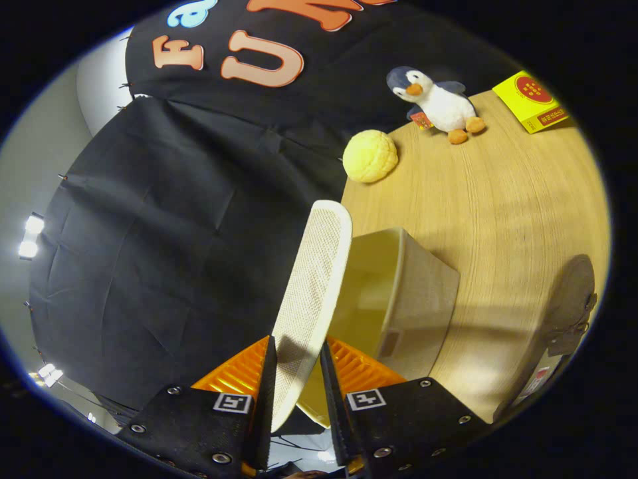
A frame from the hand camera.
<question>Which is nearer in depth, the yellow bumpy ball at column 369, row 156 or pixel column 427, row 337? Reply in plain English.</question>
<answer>Pixel column 427, row 337 is the nearer one.</answer>
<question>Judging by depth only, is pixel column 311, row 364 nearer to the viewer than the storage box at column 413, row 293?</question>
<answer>yes</answer>
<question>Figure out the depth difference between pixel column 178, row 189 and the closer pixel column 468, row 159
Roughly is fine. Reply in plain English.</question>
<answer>Just about 408 mm.</answer>
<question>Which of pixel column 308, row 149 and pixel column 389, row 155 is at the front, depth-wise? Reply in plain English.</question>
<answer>The nearer one is pixel column 389, row 155.</answer>
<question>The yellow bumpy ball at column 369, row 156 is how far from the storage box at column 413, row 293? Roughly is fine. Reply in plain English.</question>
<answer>approx 417 mm</answer>
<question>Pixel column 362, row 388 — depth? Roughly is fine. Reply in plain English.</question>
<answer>Approximately 75 mm.</answer>
